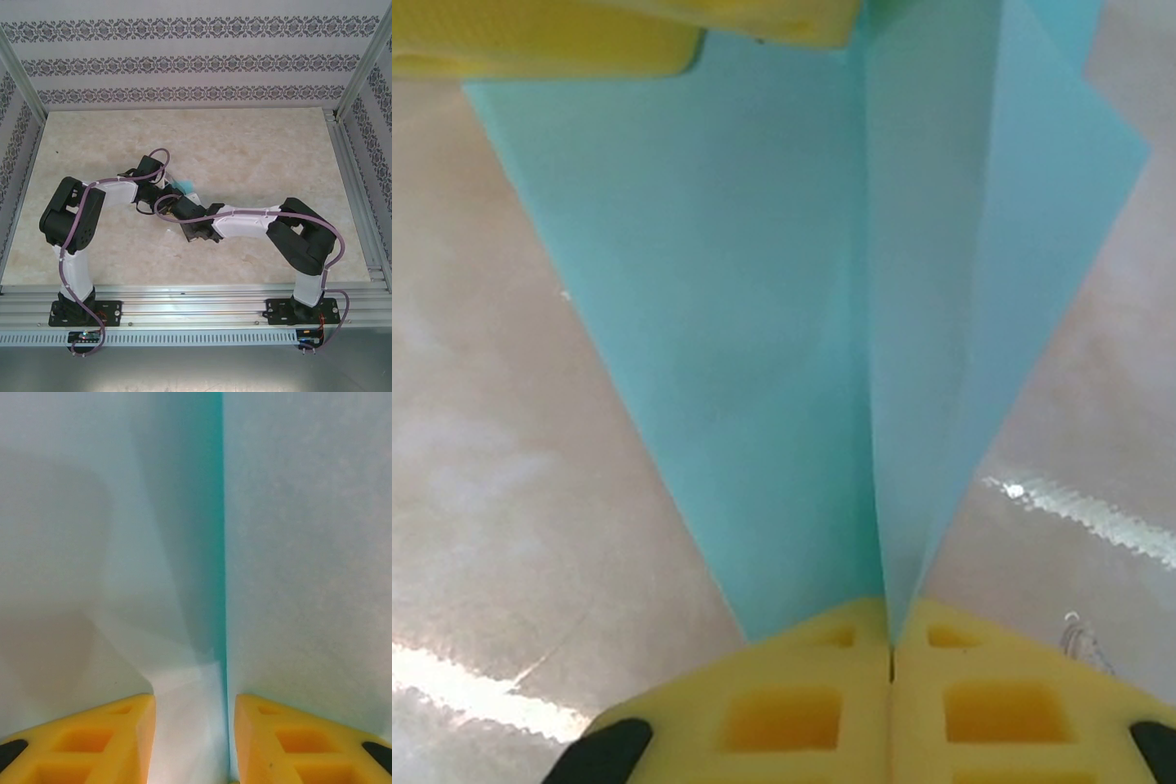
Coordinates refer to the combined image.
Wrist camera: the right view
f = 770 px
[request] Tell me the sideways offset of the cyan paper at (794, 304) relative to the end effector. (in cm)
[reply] Something like 1.3 cm to the left.
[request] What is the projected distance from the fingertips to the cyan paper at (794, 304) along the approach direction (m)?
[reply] 0.021 m in the pointing direction.
